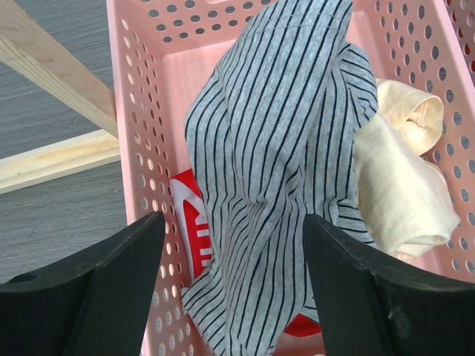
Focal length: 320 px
Which way is the pink basket at (173, 35) from the fingertips, left or right, and how far? -> Left: 5.2 cm.
What's the forward offset of the pink basket at (173, 35) from the fingertips along the tool axis? -> Approx. 19.2 cm.
